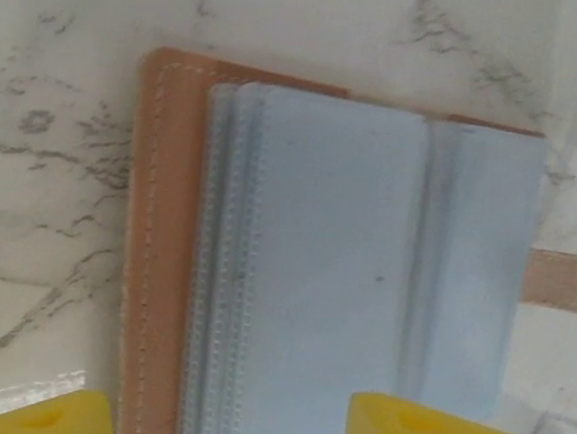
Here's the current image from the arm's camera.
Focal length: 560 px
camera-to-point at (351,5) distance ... 0.14 m.
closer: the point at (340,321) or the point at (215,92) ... The point at (215,92).
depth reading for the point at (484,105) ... 0.19 m.
